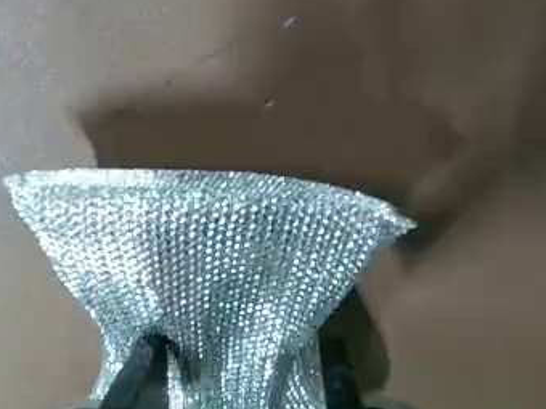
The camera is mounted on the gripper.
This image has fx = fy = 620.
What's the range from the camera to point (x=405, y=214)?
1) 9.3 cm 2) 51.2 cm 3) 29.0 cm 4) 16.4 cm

4)

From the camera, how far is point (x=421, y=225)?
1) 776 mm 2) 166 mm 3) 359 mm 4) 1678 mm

2)

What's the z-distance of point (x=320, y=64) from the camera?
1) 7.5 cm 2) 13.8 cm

2)

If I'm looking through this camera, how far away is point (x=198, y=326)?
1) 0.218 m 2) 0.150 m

2)

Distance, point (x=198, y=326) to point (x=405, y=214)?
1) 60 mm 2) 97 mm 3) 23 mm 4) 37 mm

1)

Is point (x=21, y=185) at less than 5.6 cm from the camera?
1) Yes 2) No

2)

